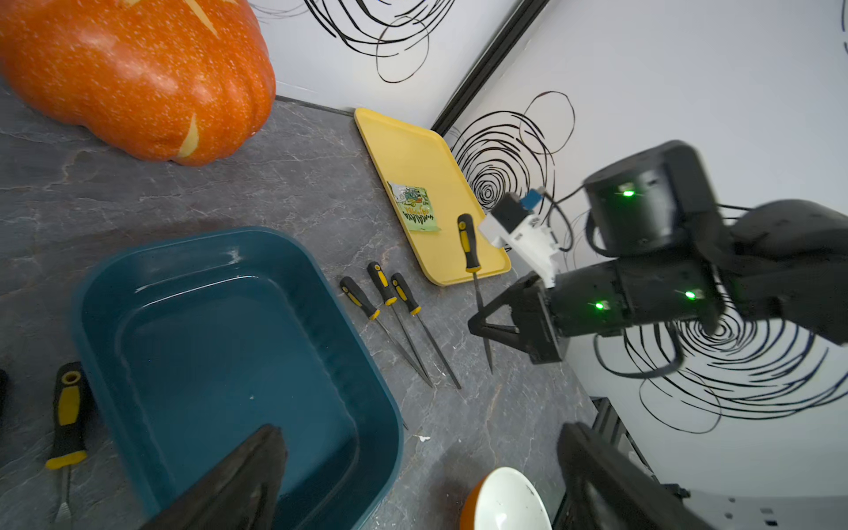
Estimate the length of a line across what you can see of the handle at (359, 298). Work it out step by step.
Actual size ≈ 6.2 cm
Edges: (342, 278), (376, 317)
Apparent size = √((376 - 342)² + (317 - 278)²) = 52 px
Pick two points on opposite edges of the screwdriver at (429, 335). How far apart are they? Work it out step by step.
Actual size ≈ 17.7 cm
Edges: (394, 273), (459, 388)
Apparent size = √((459 - 394)² + (388 - 273)²) = 132 px
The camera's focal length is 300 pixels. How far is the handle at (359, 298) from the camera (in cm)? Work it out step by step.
Depth = focal length · actual size / apparent size = 300 · 6.2 / 52 = 35.8 cm
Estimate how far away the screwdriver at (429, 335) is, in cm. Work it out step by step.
Depth = focal length · actual size / apparent size = 300 · 17.7 / 132 = 40.2 cm
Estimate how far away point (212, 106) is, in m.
0.269
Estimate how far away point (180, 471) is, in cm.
21.3
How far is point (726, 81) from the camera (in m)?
0.466
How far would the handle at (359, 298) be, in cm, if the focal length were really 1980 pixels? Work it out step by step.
Depth = focal length · actual size / apparent size = 1980 · 6.2 / 52 = 236.1 cm
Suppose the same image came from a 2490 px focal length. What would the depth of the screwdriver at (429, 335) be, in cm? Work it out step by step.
Depth = focal length · actual size / apparent size = 2490 · 17.7 / 132 = 333.9 cm
